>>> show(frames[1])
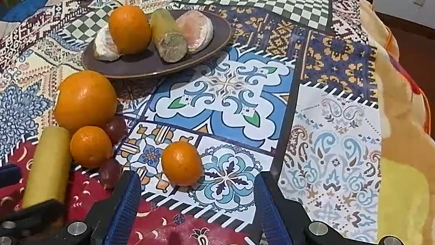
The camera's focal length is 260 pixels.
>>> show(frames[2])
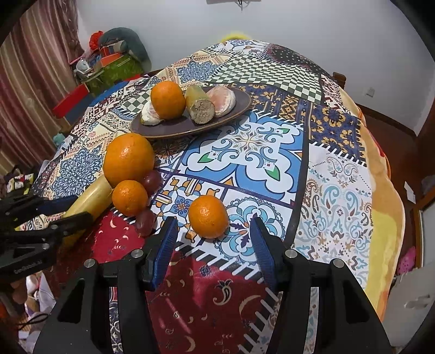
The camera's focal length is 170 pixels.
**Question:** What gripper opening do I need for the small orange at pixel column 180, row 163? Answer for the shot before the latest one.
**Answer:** 0.029 m

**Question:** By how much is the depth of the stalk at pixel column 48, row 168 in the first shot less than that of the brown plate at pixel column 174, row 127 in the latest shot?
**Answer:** 0.046 m

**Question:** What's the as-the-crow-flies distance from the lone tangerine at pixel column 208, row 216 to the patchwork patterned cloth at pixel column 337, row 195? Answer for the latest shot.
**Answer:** 0.141 m

